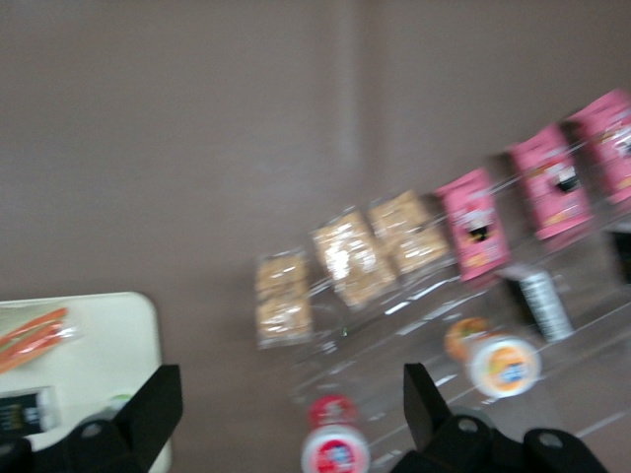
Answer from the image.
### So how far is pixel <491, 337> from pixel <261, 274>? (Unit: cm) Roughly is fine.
About 28 centimetres, straight-line.

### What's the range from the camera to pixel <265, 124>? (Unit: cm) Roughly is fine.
Looks like 50 centimetres.

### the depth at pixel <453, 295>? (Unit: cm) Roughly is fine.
Approximately 52 centimetres.

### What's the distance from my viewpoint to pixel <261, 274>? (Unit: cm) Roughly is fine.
Maybe 49 centimetres.

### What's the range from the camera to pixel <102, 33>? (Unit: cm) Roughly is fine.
50 centimetres.

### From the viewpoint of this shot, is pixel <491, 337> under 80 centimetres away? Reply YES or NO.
YES

